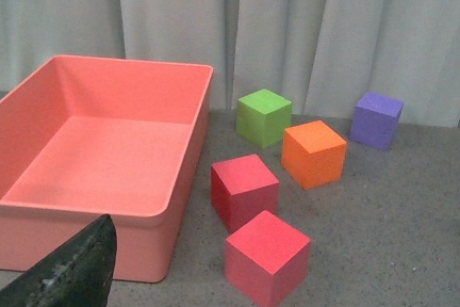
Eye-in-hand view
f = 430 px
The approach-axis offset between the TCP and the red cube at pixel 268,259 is 8.1 in.
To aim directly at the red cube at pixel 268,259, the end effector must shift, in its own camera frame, down.
